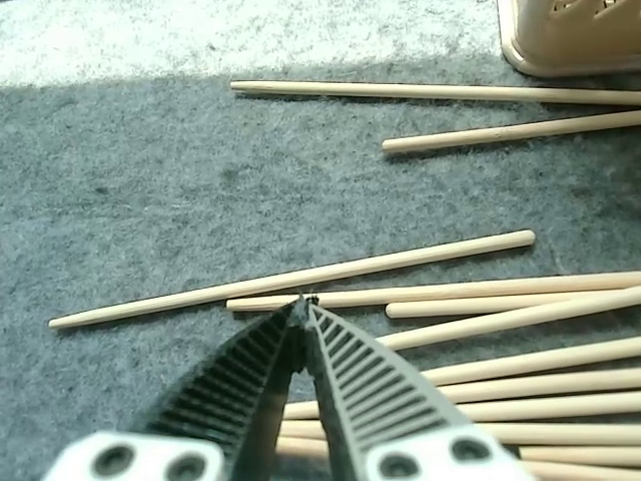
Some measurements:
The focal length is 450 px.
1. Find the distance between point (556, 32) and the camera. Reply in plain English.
0.177 m.
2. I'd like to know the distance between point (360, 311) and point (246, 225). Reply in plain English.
Around 0.061 m.
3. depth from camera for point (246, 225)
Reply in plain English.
About 0.191 m from the camera.
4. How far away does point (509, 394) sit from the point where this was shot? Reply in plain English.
0.146 m or so.
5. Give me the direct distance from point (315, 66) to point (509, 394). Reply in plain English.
~0.164 m
